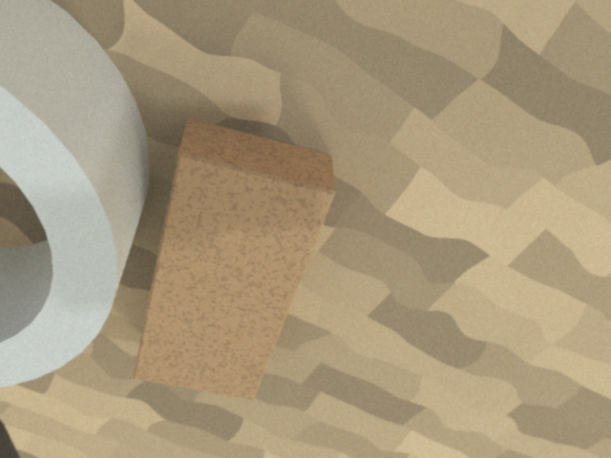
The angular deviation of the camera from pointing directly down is 35 deg.
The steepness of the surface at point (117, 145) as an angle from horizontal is 90 deg.
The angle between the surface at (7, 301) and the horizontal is 90 deg.
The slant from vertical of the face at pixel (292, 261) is 90 deg.
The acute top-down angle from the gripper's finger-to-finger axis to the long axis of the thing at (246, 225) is 75 deg.
